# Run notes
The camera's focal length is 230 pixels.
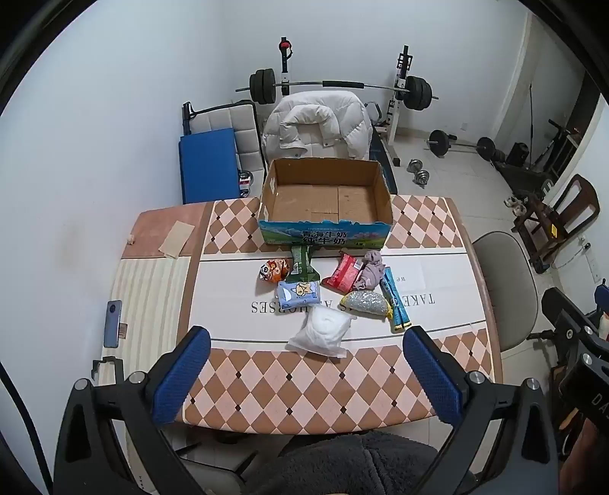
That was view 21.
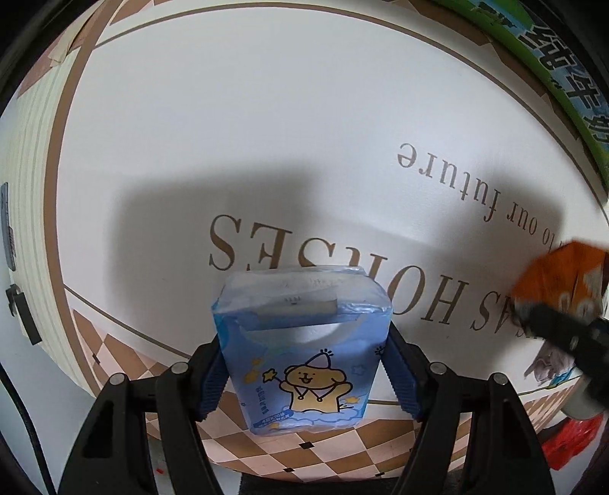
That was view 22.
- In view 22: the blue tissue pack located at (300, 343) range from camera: 8.9 cm.
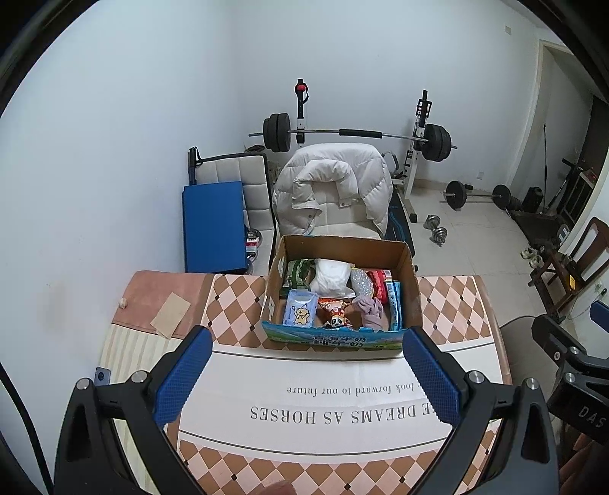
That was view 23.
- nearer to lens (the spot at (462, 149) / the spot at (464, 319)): The spot at (464, 319).
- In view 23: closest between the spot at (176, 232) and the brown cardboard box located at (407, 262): The brown cardboard box located at (407, 262).
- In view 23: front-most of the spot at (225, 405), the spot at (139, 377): The spot at (139, 377).
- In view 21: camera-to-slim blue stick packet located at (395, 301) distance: 51.7 cm.
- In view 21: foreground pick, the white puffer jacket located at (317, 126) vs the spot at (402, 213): The spot at (402, 213).
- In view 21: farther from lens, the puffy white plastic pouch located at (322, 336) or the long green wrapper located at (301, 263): The long green wrapper.
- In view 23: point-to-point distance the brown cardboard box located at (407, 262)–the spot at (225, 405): 54.4 cm.
